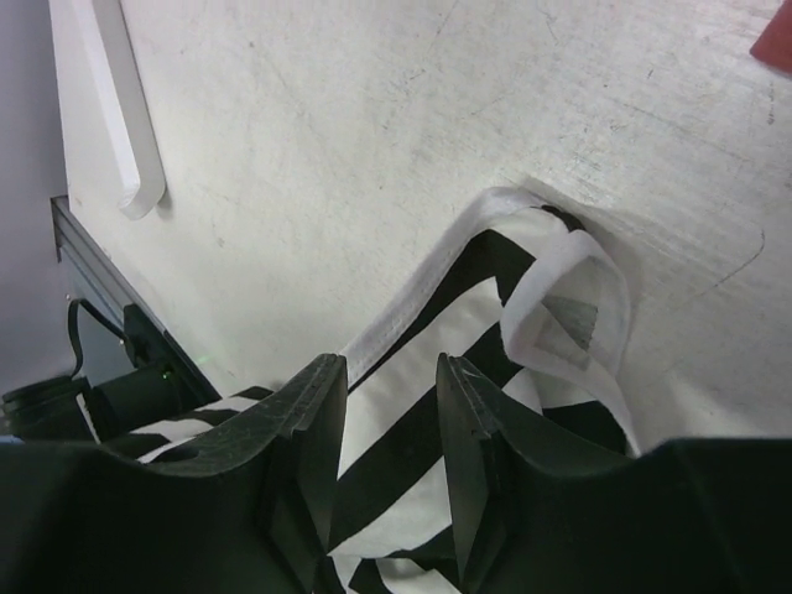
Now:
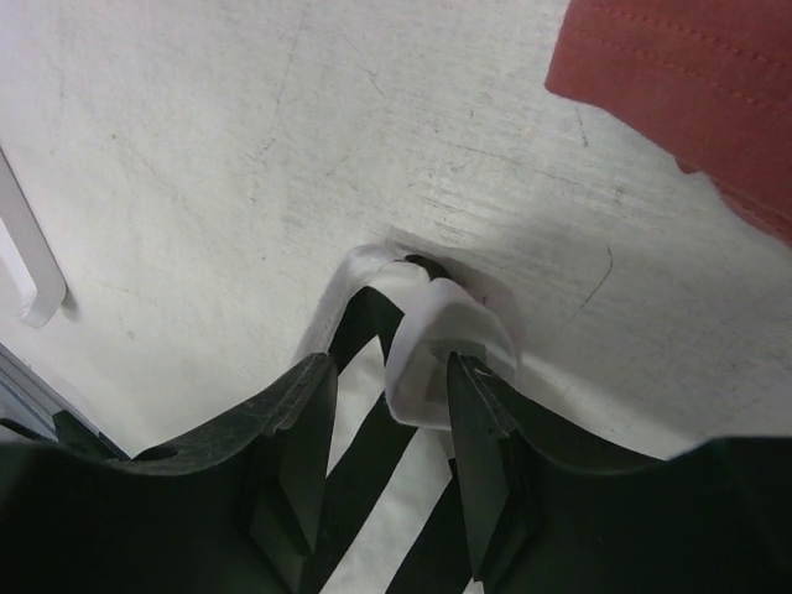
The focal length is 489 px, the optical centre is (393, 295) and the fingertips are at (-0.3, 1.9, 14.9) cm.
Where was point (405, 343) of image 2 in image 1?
[535, 289]
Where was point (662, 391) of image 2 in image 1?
[780, 383]
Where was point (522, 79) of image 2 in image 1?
[718, 44]
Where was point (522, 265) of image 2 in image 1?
[661, 235]
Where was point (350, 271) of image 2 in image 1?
[482, 210]
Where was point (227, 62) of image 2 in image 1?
out of view
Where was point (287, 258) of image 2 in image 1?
[407, 190]
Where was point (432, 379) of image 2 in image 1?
[542, 330]
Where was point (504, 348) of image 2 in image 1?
[619, 315]
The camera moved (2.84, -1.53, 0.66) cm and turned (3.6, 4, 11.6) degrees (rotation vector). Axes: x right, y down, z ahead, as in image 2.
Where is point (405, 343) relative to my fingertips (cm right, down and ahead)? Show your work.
In image 1: (535, 289)
Lens distortion: small
Corrected for the turn = (535, 289) rotated by (-3.6, -4, -11.6) degrees = (498, 295)
Parallax in x = 498 - 405 = 93 px
Pixels from centre = 498 - 393 = 105 px
Depth = (focal length · move right - pixels from centre · move ahead) / parallax = (489 · 2.84 - 105 · 0.66) / 93 = (1388.76 - 69.3) / 93 = 1319.46 / 93 = 14.2 cm
Right of the camera = (x - centre x) · depth / focal length = (405 - 393) · 14.2 / 489 = 0.3 cm
Down from the camera = (y - centre y) · depth / focal length = (343 - 295) · 14.2 / 489 = 1.4 cm
From the fingertips = (right, down, depth) - fingertips = (0.3, 1.4, 14.2) - (-0.3, 1.9, 14.9) = (0.6, -0.5, -0.7) cm
Between the fingers? yes
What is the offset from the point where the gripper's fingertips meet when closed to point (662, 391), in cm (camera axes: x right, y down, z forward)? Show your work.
In image 1: (780, 383)
Lens distortion: small
Corrected for the turn = (780, 383) rotated by (-3.6, -4, -11.6) degrees = (742, 336)
Parallax in x = 742 - 662 = 80 px
Pixels from centre = 742 - 393 = 349 px
Depth = (focal length · move right - pixels from centre · move ahead) / parallax = (489 · 2.84 - 349 · 0.66) / 80 = (1388.76 - 230.34) / 80 = 1158.42 / 80 = 14.5 cm
Right of the camera = (x - centre x) · depth / focal length = (662 - 393) · 14.5 / 489 = 8.0 cm
Down from the camera = (y - centre y) · depth / focal length = (391 - 295) · 14.5 / 489 = 2.8 cm
From the fingertips = (right, down, depth) - fingertips = (8.0, 2.8, 14.5) - (-0.3, 1.9, 14.9) = (8.3, 0.9, -0.4) cm
Between the fingers? no
